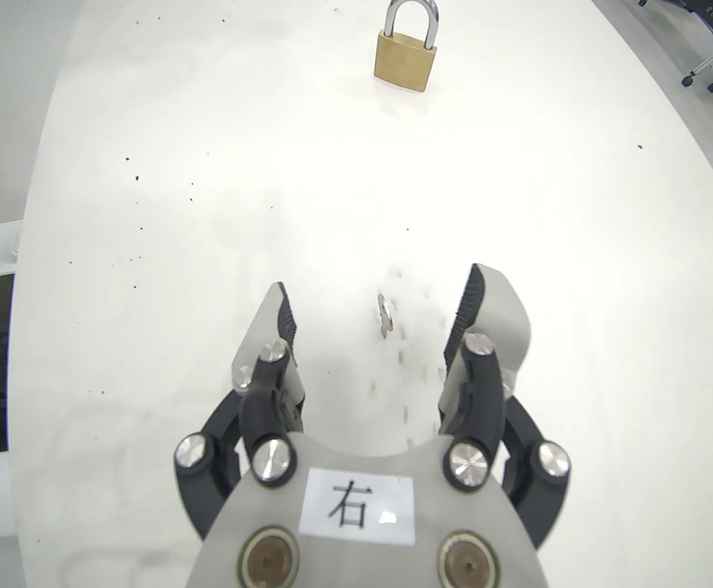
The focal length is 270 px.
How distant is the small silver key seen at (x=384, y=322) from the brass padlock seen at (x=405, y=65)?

20 centimetres

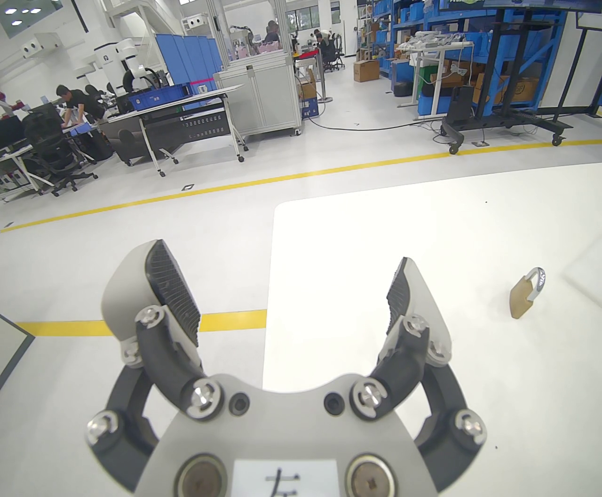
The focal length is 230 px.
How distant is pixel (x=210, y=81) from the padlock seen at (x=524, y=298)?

345 centimetres

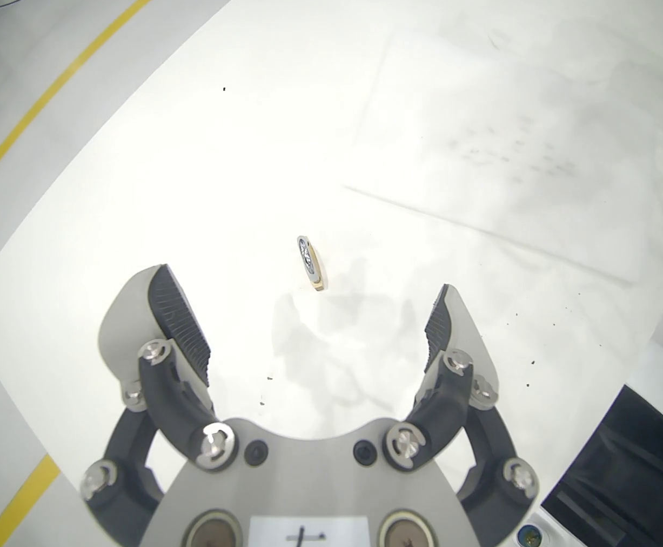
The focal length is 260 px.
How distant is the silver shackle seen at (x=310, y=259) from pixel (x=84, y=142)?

34 centimetres

